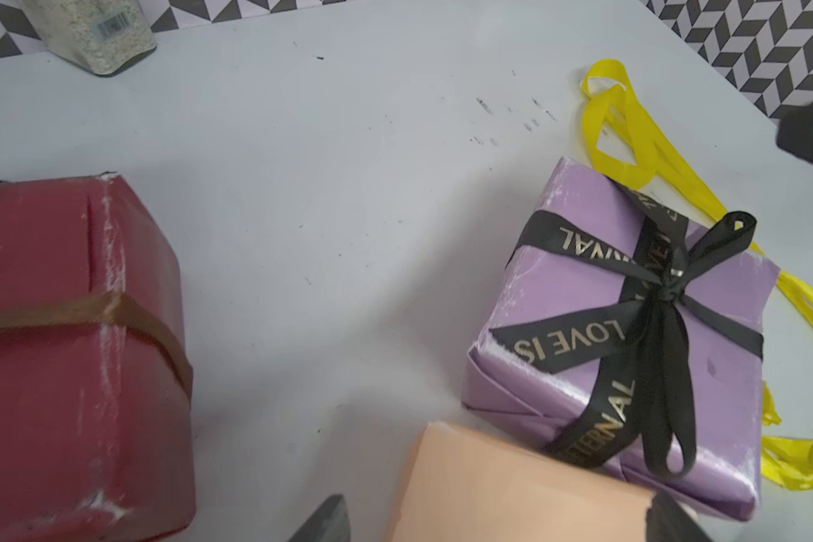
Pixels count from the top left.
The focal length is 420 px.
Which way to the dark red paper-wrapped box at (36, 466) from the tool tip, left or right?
For the dark red paper-wrapped box at (36, 466), it's left.

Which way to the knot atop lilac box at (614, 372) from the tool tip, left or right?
For the knot atop lilac box at (614, 372), it's right.

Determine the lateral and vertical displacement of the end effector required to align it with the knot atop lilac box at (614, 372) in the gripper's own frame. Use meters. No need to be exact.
In the end effector's frame, pointing the fingers straight at the knot atop lilac box at (614, 372) calls for a shift of 0.07 meters right and 0.04 meters down.

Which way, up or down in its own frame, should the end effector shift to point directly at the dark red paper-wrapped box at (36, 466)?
In the gripper's own frame, the vertical direction toward the dark red paper-wrapped box at (36, 466) is down.

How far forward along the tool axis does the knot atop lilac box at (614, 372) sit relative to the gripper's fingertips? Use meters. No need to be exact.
Around 0.09 meters to go.

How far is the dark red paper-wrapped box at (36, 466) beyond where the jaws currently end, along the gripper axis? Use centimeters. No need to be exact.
Still 3 centimeters.

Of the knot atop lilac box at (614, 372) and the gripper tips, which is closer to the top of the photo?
The knot atop lilac box at (614, 372) is closer to the top edge than the gripper tips.

